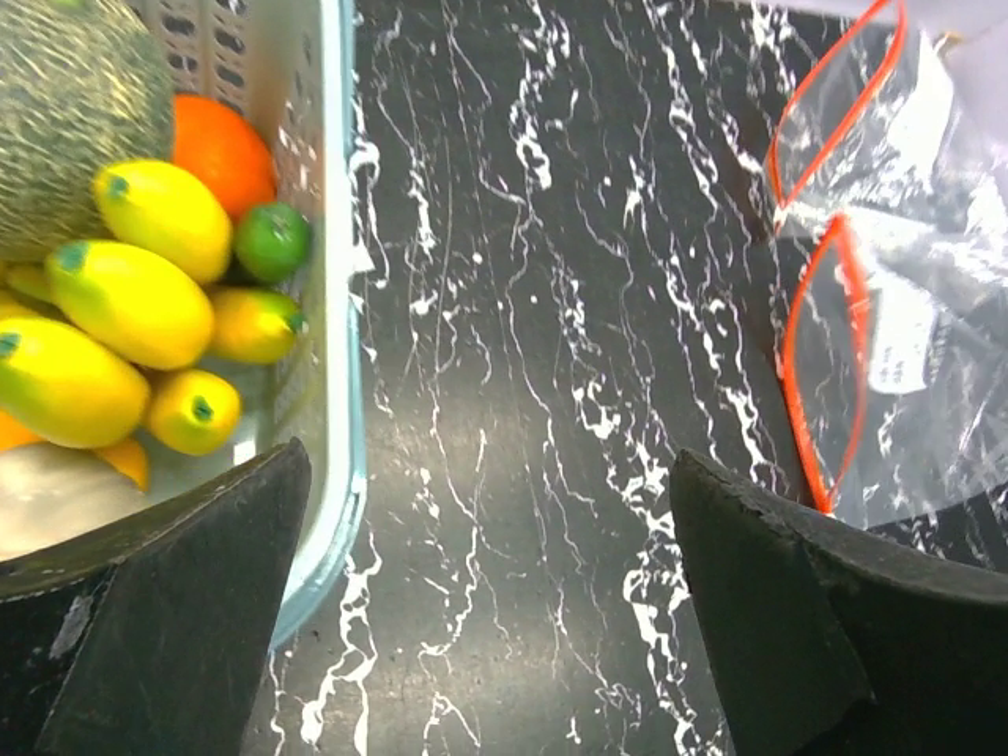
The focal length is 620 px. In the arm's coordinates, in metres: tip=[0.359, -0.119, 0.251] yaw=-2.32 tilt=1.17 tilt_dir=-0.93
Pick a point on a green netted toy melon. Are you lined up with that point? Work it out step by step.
Green netted toy melon: at (85, 74)
Going straight down, the gripper lands at: (336, 509)
Error right in the picture ≈ -0.117 m
Error up in the picture ≈ 0.132 m
Picture right, in the arm's axes = (cos(yaw), sin(yaw)) = (cos(-2.32), sin(-2.32)) = (-0.681, -0.732)
Picture up, in the arm's axes = (-sin(yaw), cos(yaw)) = (0.732, -0.681)
Move = error right × picture right + error up × picture up = -0.117 × (-0.681, -0.732) + 0.132 × (0.732, -0.681) = (0.176, -0.004) m
Target = tip + move = (0.359, -0.119) + (0.176, -0.004) = (0.535, -0.123) m
Distance to move = √(0.176² + (-0.004)²) = 0.176 m
Lined up (within 0.02 m)? 0.176 ≥ 0.02, so no
